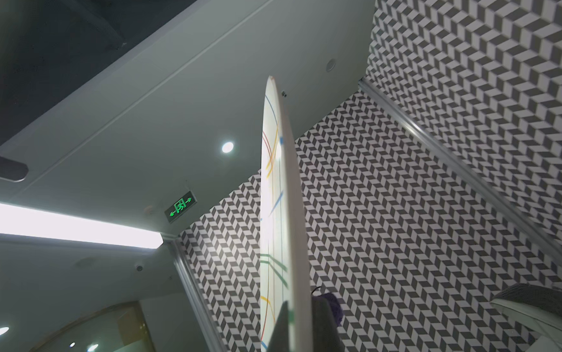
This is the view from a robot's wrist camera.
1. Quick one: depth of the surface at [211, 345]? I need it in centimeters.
69.0 cm from the camera.
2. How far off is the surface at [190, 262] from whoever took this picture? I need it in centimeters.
About 82.2 cm.
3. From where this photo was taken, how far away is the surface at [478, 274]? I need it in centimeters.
About 62.2 cm.
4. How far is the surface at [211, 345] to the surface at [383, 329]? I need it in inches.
The distance is about 21.2 in.
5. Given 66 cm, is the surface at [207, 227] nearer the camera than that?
Nope
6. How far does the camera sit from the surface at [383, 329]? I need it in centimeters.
It's about 62.6 cm away.
